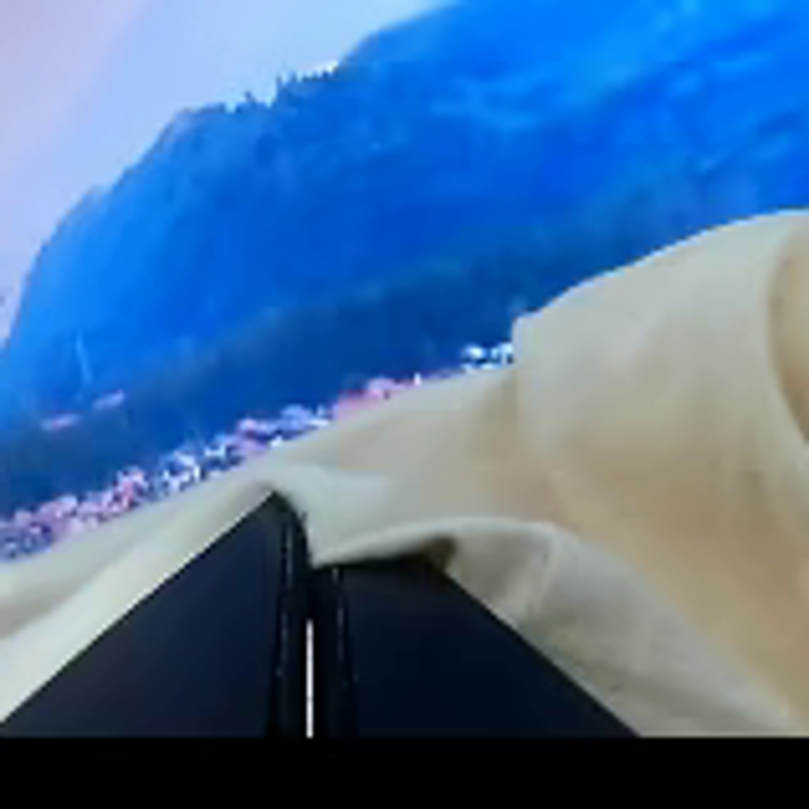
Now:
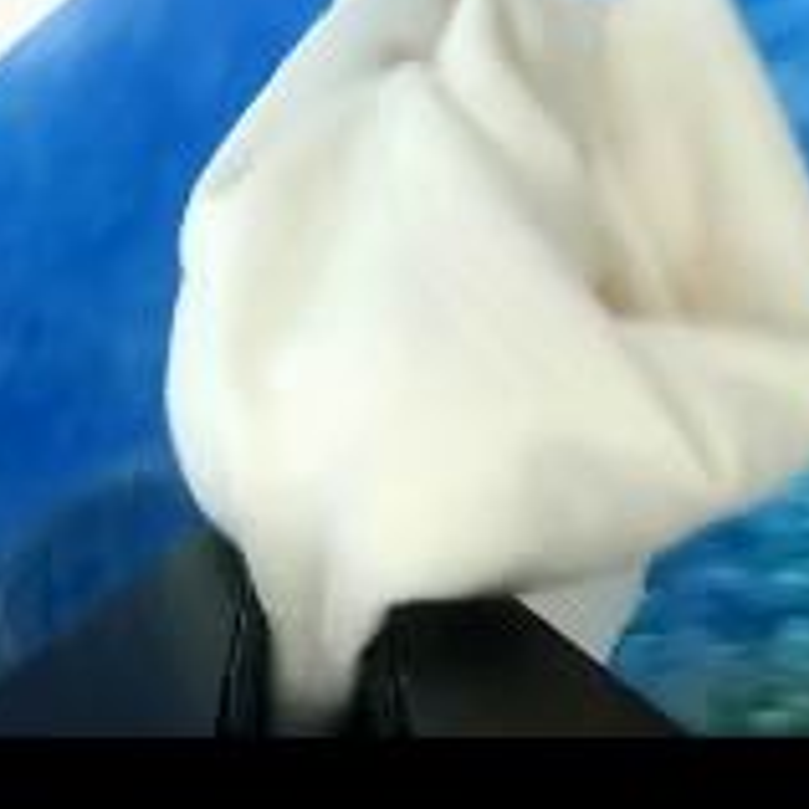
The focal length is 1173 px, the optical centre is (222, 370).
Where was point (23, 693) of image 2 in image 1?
on the gripper
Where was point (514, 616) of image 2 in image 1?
on the gripper
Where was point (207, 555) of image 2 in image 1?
on the gripper
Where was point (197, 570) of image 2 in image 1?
on the gripper
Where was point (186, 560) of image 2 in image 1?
on the gripper
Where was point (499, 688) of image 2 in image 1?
on the gripper
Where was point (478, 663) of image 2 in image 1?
on the gripper
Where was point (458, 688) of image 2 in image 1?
on the gripper
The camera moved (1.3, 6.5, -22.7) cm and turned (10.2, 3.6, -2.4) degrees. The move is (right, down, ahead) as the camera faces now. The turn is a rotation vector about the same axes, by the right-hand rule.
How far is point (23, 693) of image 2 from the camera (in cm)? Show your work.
Same point in image 1: it moves with the camera, so can't triangulate
Depth ~ 11.0 cm
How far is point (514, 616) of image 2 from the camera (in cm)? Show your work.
Same point in image 1: it moves with the camera, so can't triangulate
Depth ~ 12.9 cm
